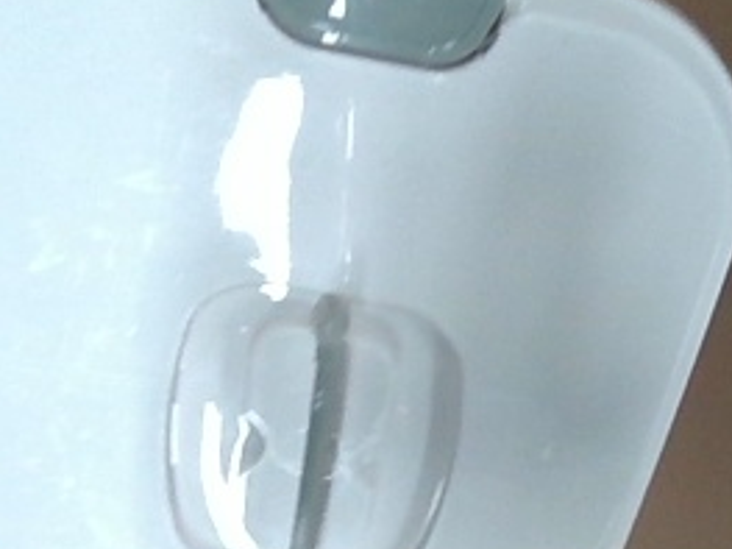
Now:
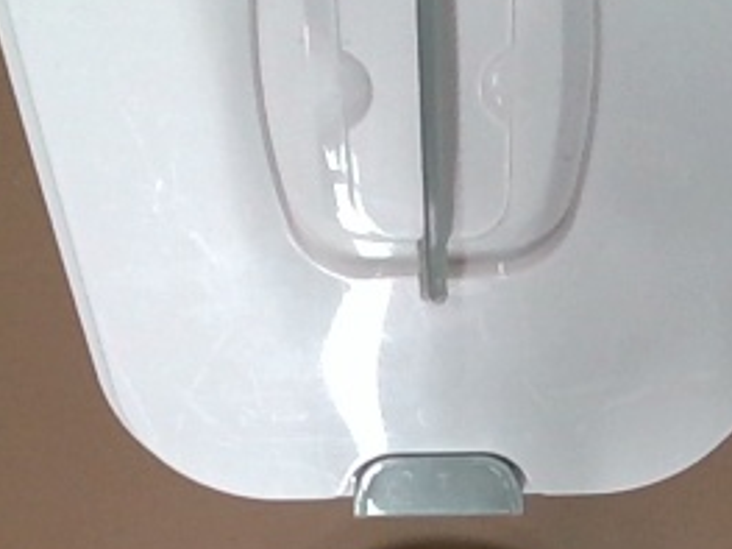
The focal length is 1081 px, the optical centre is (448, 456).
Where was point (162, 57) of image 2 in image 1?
[93, 392]
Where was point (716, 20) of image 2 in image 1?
[549, 448]
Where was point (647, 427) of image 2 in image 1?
out of view
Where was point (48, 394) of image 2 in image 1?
out of view
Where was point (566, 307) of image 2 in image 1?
out of view
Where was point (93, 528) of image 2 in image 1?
out of view
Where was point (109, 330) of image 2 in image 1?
out of view
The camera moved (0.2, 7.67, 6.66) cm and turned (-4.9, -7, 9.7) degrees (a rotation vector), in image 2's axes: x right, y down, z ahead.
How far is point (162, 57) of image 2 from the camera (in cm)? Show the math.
Match in image 1: (93, 392)
Lens distortion: small
Corrected for the turn = (93, 392) rotated by (4.9, 7, -9.7) degrees = (219, 351)
Disparity in y = 351 - 57 = 294 px
Pixels from centre = 351 - 456 = -105 px
Depth = (focal length × move down - pixels from centre × move ahead) / disparity = (1081 × 7.67 - (-105) × 6.66) / 294 = (8291.27 - (-699.3)) / 294 = 8990.57 / 294 = 30.6 cm
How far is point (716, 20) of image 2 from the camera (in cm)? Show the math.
Match in image 1: (549, 448)
Lens distortion: small
Corrected for the turn = (549, 448) rotated by (4.9, 7, -9.7) degrees = (674, 326)
Disparity in y = 326 - 20 = 306 px
Pixels from centre = 326 - 456 = -130 px
Depth = (focal length × move down - pixels from centre × move ahead) / disparity = (1081 × 7.67 - (-130) × 6.66) / 306 = (8291.27 - (-865.8)) / 306 = 9157.07 / 306 = 29.9 cm
